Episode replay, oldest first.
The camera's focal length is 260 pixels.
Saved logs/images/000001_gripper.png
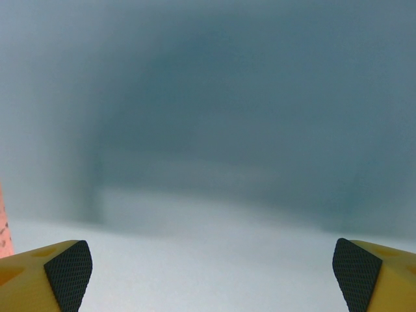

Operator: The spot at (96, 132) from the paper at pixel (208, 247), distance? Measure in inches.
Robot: 2.6 inches
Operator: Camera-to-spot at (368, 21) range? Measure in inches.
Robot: 3.3 inches
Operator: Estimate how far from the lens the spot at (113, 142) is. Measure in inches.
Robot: 3.9 inches
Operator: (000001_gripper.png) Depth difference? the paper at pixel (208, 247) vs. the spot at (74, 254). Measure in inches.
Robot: 1.0 inches
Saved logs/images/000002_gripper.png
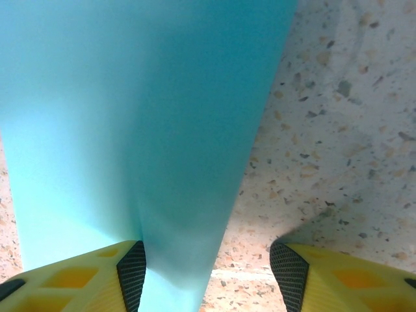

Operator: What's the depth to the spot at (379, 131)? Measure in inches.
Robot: 2.6 inches
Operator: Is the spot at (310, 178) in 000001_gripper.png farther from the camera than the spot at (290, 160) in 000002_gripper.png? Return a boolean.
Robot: true
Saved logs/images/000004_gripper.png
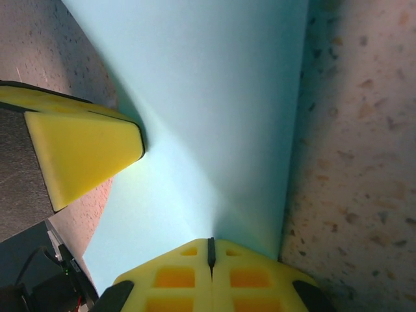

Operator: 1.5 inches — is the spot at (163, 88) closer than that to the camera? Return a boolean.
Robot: false
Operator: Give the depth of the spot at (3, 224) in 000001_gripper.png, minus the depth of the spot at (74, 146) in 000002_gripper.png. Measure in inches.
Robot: 0.9 inches
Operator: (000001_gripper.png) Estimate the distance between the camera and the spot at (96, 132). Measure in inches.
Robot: 3.9 inches
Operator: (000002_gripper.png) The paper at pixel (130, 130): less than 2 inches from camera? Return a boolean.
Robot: false
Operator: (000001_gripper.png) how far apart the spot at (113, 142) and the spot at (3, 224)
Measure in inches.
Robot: 2.6 inches
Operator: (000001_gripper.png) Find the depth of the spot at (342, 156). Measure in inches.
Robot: 3.8 inches
